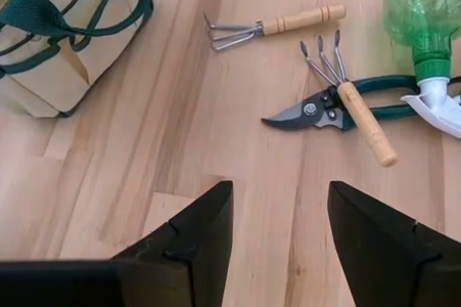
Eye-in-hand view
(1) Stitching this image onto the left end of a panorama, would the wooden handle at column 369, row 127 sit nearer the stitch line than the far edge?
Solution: yes
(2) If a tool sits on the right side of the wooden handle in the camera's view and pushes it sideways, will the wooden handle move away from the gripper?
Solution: no
